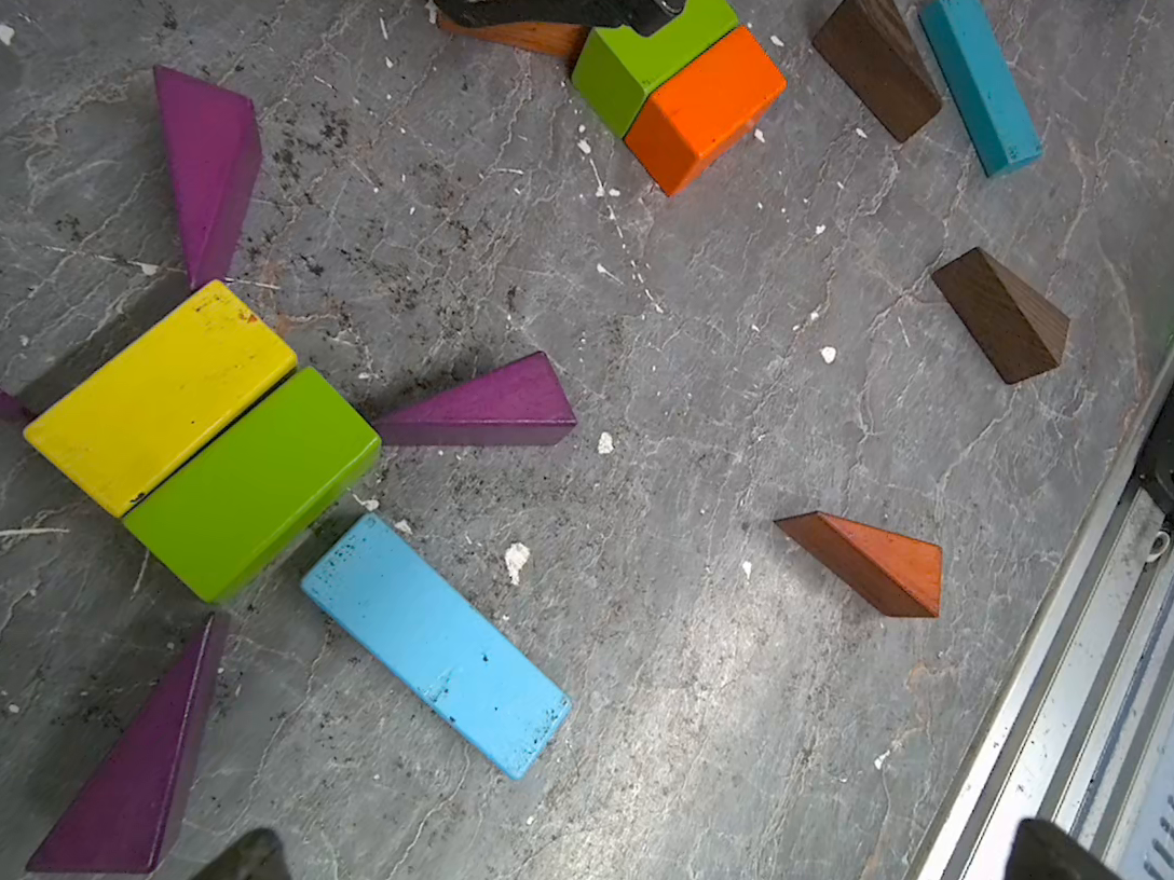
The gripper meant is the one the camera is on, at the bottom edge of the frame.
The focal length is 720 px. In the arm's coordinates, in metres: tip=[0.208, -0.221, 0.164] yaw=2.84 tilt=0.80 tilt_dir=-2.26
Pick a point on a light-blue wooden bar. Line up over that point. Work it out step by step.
Light-blue wooden bar: at (436, 645)
Going straight down, the gripper lands at: (483, 760)
Gap right in the picture ≈ -0.016 m
Gap up in the picture ≈ 0.032 m
Picture right, in the arm's axes = (cos(yaw), sin(yaw)) = (cos(2.84), sin(2.84)) = (-0.955, 0.297)
Picture up, in the arm's axes = (-sin(yaw), cos(yaw)) = (-0.297, -0.955)
Move = gap right × picture right + gap up × picture up = -0.016 × (-0.955, 0.297) + 0.032 × (-0.297, -0.955) = (0.006, -0.035) m
Goal = tip + move = (0.208, -0.221) + (0.006, -0.035) = (0.214, -0.256) m
Length of the move = √(0.006² + (-0.035)²) = 0.036 m
Lined up before moving (within 0.02 m)? 0.036 ≥ 0.02, so no
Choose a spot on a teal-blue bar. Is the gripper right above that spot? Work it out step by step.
Teal-blue bar: at (978, 82)
Going straight down, the gripper lands at: (483, 760)
Gap right in the picture ≈ 0.228 m
Gap up in the picture ≈ 0.289 m
Picture right, in the arm's axes = (cos(yaw), sin(yaw)) = (cos(2.84), sin(2.84)) = (-0.955, 0.297)
Picture up, in the arm's axes = (-sin(yaw), cos(yaw)) = (-0.297, -0.955)
Move = gap right × picture right + gap up × picture up = 0.228 × (-0.955, 0.297) + 0.289 × (-0.297, -0.955) = (-0.304, -0.208) m
Goal = tip + move = (0.208, -0.221) + (-0.304, -0.208) = (-0.096, -0.429) m
Length of the move = √((-0.304)² + (-0.208)²) = 0.368 m
Lined up (within 0.02 m)? 0.368 ≥ 0.02, so no
